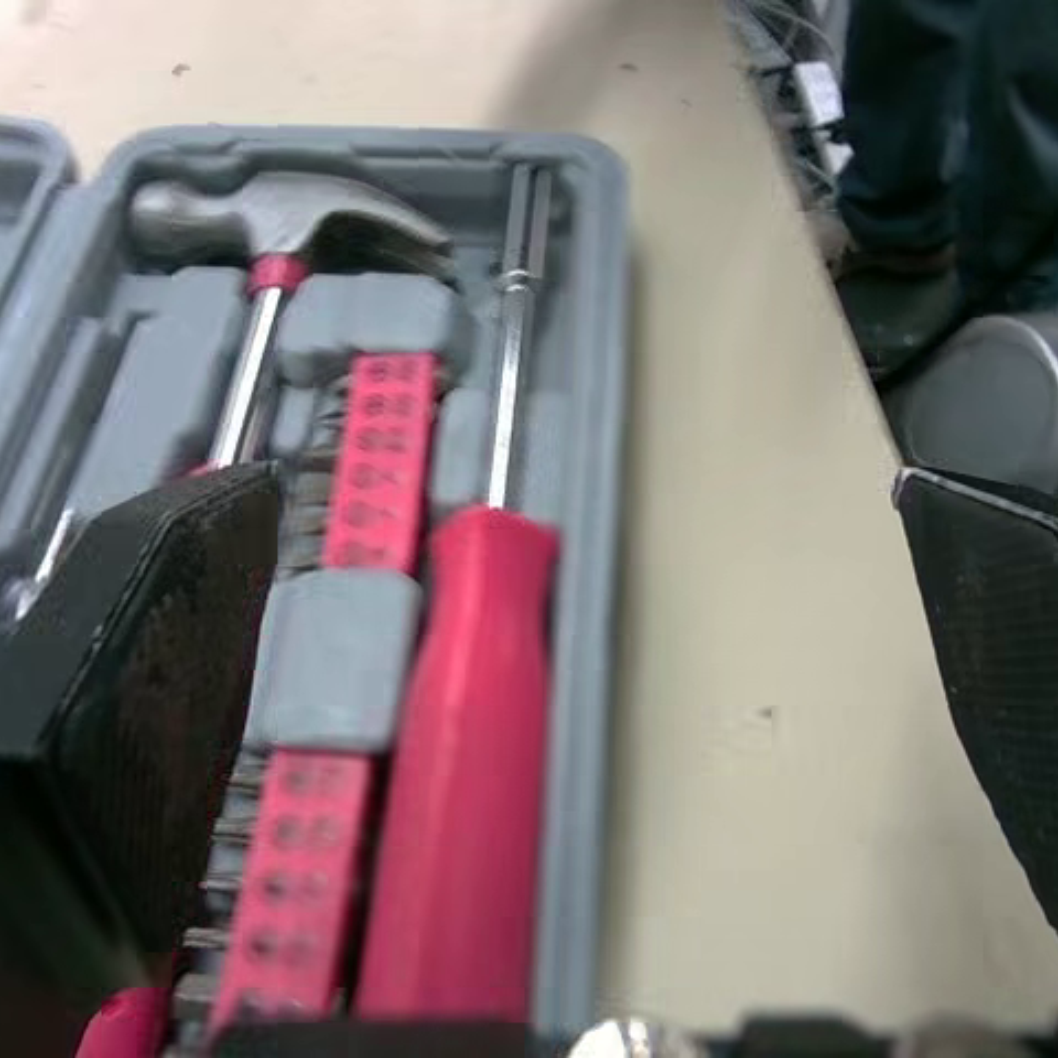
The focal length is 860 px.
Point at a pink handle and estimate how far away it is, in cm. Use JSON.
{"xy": [450, 937], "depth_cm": 11.8}
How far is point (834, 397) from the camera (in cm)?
17.7
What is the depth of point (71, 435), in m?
0.171
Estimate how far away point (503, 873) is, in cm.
12.4
